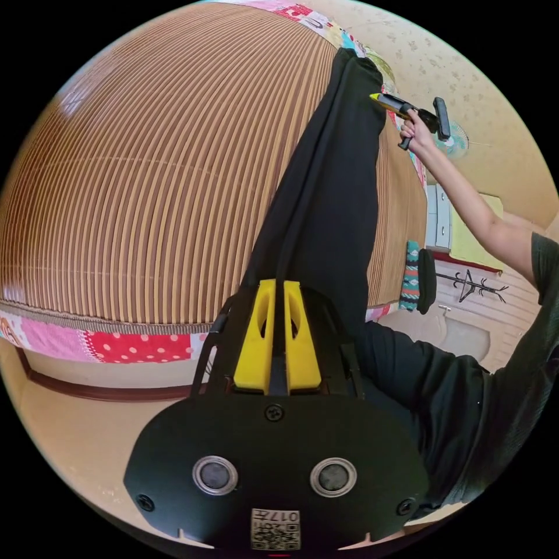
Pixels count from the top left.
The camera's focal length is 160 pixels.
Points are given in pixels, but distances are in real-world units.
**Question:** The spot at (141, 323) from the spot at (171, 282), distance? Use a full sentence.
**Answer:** The Euclidean distance from the spot at (141, 323) to the spot at (171, 282) measures 6.7 cm.

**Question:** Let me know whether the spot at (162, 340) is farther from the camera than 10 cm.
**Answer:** Yes

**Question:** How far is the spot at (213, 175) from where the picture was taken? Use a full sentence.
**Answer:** Measured from the camera, the spot at (213, 175) is 15.9 cm away.

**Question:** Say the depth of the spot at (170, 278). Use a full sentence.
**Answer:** The picture puts the spot at (170, 278) at a depth of 16.4 cm.

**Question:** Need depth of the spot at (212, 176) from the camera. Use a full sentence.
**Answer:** The distance from the camera to the spot at (212, 176) comes out to 15.9 cm.

